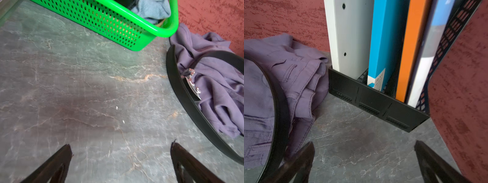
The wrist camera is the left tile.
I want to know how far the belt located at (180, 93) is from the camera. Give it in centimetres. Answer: 27.1 centimetres
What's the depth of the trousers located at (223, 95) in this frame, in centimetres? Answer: 26.1 centimetres
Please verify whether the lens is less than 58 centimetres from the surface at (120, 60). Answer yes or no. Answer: Yes
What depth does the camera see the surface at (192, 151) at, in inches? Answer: 9.5 inches
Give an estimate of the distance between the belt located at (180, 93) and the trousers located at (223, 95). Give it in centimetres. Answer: 10.2 centimetres
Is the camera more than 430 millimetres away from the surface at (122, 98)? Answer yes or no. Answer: No
